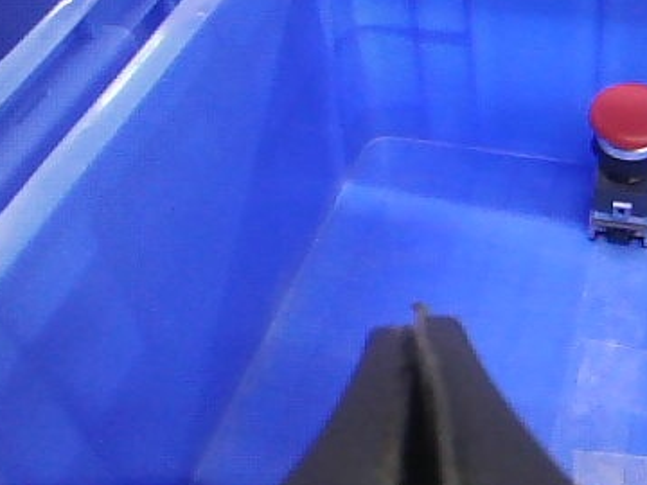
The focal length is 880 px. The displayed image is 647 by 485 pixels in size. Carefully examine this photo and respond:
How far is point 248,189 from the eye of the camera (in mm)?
366

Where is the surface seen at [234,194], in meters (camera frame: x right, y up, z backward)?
(-0.035, 0.019, -0.356)

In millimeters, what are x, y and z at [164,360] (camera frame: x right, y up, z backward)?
(-57, -42, -332)

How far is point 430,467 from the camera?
0.312ft

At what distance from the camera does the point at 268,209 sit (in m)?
0.387

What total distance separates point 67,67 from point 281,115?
0.304 feet

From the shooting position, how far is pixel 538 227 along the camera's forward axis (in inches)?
16.34

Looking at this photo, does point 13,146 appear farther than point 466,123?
No

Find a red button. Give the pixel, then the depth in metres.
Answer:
(633, 114), 0.353 metres

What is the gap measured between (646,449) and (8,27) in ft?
1.367

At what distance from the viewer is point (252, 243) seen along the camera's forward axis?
1.242 feet

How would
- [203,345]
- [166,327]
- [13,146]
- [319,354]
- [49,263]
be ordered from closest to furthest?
[49,263], [13,146], [166,327], [203,345], [319,354]

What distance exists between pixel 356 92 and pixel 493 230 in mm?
99

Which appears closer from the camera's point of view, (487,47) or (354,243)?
(487,47)

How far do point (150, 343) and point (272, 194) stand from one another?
0.095 meters

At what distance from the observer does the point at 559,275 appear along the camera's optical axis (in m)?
0.397

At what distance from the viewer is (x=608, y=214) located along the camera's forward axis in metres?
0.387

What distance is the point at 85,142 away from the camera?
0.278 m
